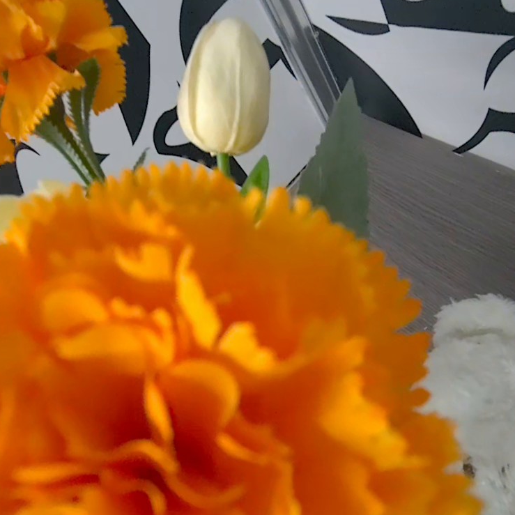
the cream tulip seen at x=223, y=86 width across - 3.3 cm.
